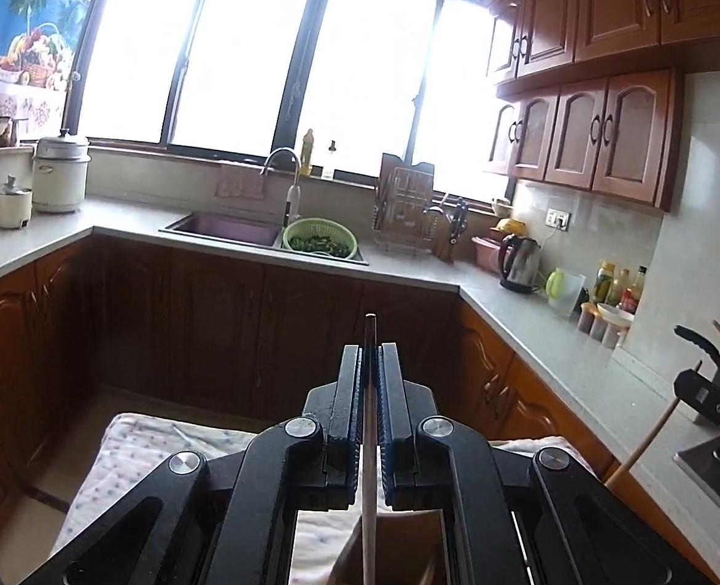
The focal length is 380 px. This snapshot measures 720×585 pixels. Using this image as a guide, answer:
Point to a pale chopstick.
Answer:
[367, 531]

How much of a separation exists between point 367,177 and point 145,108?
51.44 inches

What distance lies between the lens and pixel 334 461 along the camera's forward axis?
80 millimetres

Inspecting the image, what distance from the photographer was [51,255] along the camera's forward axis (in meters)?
0.913

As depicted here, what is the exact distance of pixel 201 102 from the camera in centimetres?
171.6

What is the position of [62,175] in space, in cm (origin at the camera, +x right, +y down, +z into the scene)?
(-117.5, -42.4, 109.9)

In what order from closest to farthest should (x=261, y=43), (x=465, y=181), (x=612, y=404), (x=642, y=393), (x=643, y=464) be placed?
1. (x=643, y=464)
2. (x=612, y=404)
3. (x=642, y=393)
4. (x=261, y=43)
5. (x=465, y=181)

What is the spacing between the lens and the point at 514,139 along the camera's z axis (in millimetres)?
1530

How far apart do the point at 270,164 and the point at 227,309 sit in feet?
2.615

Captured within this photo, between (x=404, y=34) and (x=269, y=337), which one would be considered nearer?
(x=269, y=337)

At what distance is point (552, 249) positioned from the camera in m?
1.634

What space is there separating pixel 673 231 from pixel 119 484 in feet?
4.195

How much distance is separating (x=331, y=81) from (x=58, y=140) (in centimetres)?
137.5

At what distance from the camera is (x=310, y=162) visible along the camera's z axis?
1703mm

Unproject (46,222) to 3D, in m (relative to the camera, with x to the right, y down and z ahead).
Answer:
(-1.168, -0.225, 1.032)

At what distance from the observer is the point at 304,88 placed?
1745 mm

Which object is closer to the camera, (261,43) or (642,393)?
(642,393)

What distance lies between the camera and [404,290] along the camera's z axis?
137.1 cm
